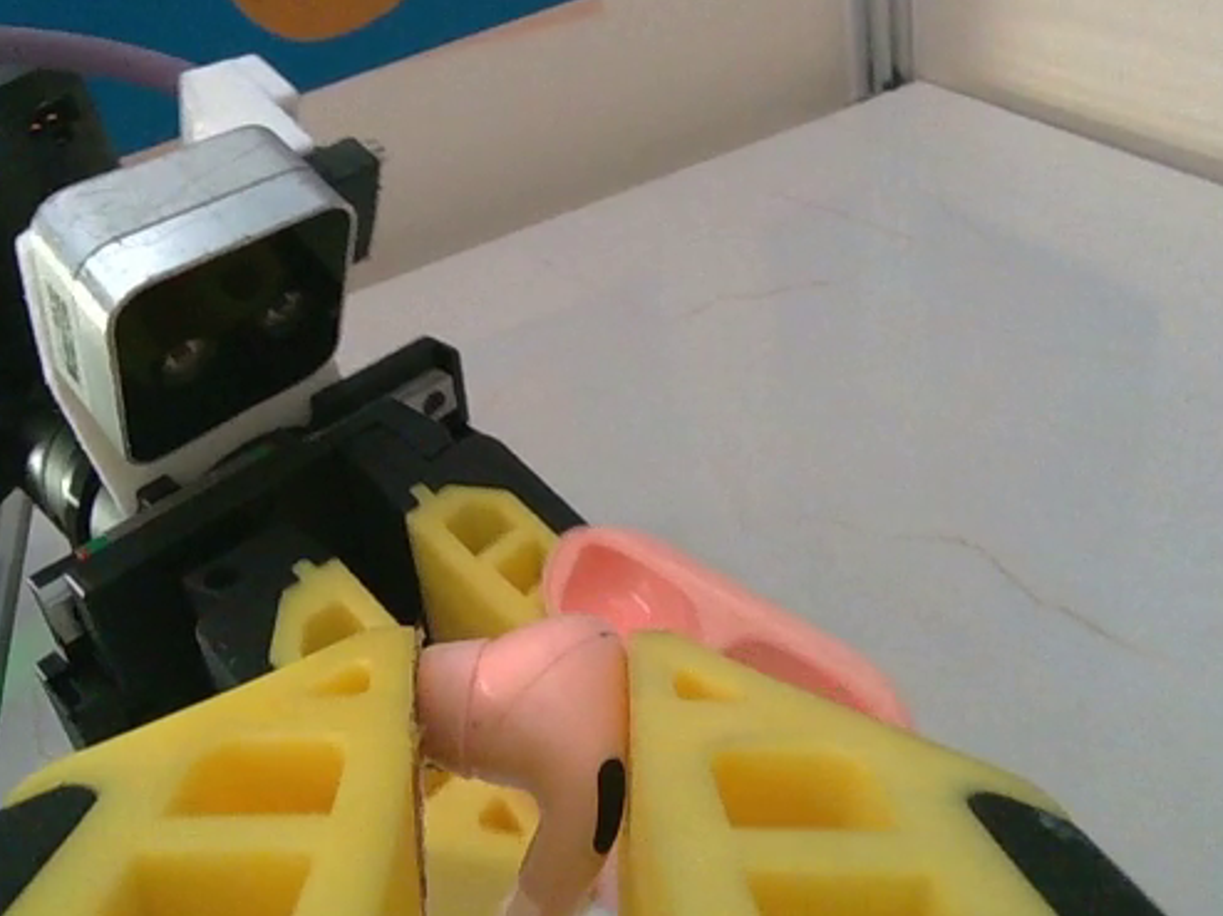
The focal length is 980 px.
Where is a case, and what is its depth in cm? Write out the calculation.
Pixel: (718, 609)
Endpoints: (549, 559), (866, 660)
Size in the image = sqrt((866 - 549)^2 + (660 - 559)^2) = 333 px
Real size ≈ 4.9 cm
Depth = focal length * real size / size in the image = 980 * 4.9 / 333 = 14.4 cm
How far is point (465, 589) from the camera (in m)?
0.167
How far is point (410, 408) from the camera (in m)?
0.197
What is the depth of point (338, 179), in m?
0.162
